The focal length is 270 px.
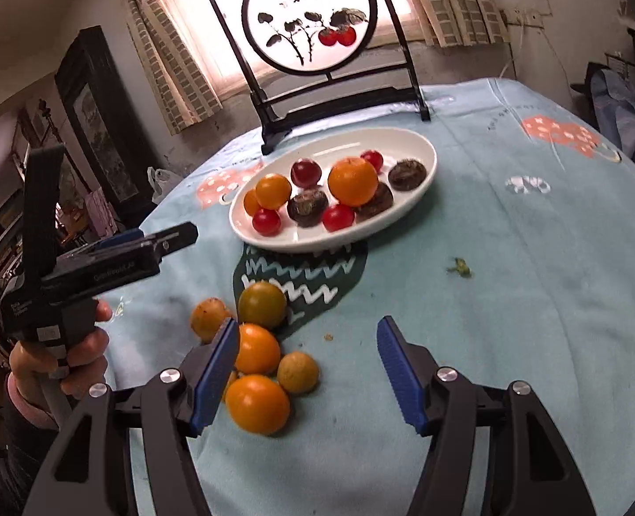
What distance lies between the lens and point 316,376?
15.7 centimetres

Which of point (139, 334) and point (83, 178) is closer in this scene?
point (139, 334)

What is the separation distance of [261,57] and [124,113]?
1336 mm

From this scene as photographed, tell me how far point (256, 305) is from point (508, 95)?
1.960ft

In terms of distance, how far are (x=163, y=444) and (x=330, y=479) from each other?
0.112 m

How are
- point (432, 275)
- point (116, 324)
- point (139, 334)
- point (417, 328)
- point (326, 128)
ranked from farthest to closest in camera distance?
1. point (326, 128)
2. point (116, 324)
3. point (139, 334)
4. point (432, 275)
5. point (417, 328)

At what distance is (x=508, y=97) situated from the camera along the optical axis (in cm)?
36.9

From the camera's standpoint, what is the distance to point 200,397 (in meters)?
0.068

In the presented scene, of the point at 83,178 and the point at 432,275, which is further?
the point at 83,178

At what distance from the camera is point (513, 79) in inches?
27.66

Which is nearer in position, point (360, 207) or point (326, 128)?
point (360, 207)

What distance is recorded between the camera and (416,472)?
0.328ft

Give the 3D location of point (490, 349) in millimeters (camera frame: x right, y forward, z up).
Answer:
(104, 132, -55)

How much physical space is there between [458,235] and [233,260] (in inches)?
9.26

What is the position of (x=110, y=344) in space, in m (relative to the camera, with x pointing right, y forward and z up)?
(-0.268, 0.264, -0.114)

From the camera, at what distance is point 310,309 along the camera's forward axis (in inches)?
8.44

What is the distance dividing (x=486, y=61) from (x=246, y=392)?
1.279 meters

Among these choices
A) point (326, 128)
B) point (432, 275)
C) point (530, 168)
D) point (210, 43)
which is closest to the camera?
point (432, 275)

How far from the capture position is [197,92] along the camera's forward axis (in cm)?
103.8

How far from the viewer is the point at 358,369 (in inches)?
6.40

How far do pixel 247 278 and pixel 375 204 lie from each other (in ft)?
0.479

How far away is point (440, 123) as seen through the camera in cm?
38.5

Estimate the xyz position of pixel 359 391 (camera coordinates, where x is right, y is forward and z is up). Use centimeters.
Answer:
(2.6, 15.0, -8.2)
